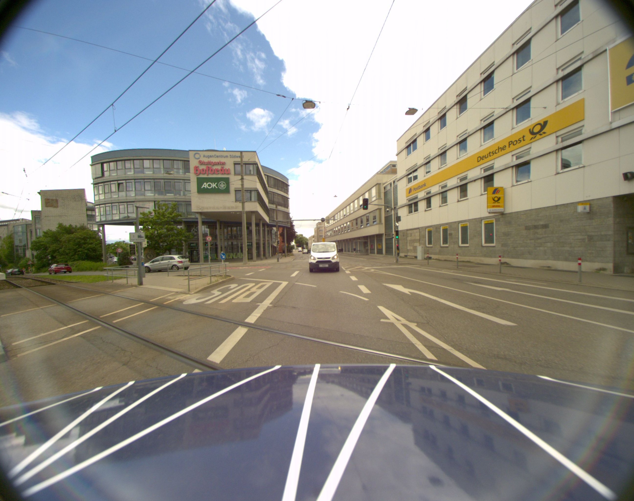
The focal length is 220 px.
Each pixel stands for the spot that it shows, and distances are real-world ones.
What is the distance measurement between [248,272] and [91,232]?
4421 cm

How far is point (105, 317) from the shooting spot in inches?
241

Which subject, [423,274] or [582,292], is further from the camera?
[423,274]

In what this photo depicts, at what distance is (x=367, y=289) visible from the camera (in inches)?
333

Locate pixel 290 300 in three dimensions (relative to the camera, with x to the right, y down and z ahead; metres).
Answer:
(-0.91, 1.56, 7.31)

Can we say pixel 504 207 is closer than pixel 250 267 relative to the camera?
Yes

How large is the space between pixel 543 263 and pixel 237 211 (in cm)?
2893

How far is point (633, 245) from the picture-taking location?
9.88 metres

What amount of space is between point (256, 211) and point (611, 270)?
29.3 meters

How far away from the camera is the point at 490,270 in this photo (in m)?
13.2

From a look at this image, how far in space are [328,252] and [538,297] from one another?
34.2ft

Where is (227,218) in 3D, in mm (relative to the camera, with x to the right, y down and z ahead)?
(-14368, -5451, 35387)

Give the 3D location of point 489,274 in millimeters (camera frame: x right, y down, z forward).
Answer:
(9099, 1166, 11866)

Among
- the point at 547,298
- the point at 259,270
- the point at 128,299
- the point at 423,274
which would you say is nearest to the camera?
the point at 547,298

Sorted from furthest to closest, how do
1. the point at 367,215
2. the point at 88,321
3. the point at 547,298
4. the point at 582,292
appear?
1. the point at 367,215
2. the point at 582,292
3. the point at 547,298
4. the point at 88,321

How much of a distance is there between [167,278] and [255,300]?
11.2 meters

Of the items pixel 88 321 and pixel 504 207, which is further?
pixel 504 207

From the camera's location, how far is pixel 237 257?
4239 centimetres

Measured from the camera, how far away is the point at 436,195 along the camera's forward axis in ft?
69.9

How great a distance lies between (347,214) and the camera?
2167 inches

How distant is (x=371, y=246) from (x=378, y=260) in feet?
52.0

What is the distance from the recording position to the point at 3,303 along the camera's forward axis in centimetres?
908

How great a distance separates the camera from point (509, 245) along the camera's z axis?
14286 mm
